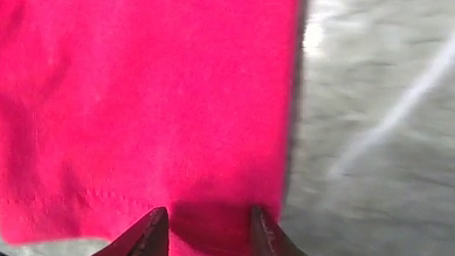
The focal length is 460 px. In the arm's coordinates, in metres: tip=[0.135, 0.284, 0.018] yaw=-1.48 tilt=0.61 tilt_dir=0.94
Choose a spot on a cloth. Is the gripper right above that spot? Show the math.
Cloth: pixel (83, 47)
Spot straight below the gripper: (214, 215)
Offset right in the image ~ -0.049 m
Offset up in the image ~ 0.050 m
Image right, in the arm's axes = (cos(yaw), sin(yaw)) = (cos(-1.48), sin(-1.48)) = (0.091, -0.996)
Image up, in the arm's axes = (-sin(yaw), cos(yaw)) = (0.996, 0.091)
Move = offset right * image right + offset up * image up = -0.049 * (0.091, -0.996) + 0.050 * (0.996, 0.091) = (0.045, 0.053) m
New position = tip + move = (0.135, 0.284) + (0.045, 0.053) = (0.180, 0.337) m
Length of the move = sqrt(0.045**2 + 0.053**2) = 0.070 m
Lined up (within 0.02 m)? 0.070 >= 0.02, so no
